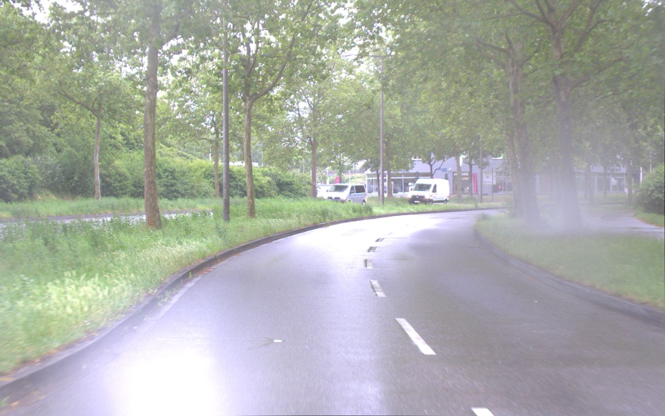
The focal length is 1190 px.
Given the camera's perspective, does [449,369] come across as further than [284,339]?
No

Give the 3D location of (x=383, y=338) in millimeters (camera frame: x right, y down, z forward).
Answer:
(548, 1384, 12244)

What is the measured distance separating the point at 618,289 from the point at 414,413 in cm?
927

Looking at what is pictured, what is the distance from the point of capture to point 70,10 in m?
35.1

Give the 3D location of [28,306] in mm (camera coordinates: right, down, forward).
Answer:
(-2691, 906, 10569)

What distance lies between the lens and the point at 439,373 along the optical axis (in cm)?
1015

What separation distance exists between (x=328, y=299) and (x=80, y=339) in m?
6.60

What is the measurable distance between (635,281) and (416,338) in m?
6.07

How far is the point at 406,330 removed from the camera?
13.1m

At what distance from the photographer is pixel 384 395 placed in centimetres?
888

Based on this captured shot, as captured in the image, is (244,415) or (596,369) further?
(596,369)

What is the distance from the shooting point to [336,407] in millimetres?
8510

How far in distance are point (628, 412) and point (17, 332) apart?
462 centimetres

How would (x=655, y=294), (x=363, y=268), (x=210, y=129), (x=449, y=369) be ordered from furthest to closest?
1. (x=210, y=129)
2. (x=363, y=268)
3. (x=655, y=294)
4. (x=449, y=369)

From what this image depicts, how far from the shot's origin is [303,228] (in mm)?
39539

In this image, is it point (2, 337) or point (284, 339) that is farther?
point (284, 339)

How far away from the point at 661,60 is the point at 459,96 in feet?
86.3

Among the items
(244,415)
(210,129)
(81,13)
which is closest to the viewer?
(244,415)

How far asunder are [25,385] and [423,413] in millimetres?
2893

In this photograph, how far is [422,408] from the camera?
8.37m

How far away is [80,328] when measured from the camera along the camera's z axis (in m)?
10.9

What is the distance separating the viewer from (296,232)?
37.5 meters

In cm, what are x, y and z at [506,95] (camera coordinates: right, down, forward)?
(722, -437, 4848)
